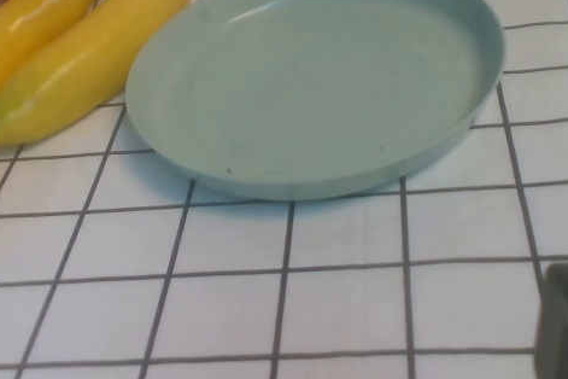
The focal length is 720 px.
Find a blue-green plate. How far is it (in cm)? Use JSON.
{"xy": [316, 71], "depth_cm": 37.9}
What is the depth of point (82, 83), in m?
0.368
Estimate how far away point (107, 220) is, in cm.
32.3
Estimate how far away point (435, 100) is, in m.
0.349
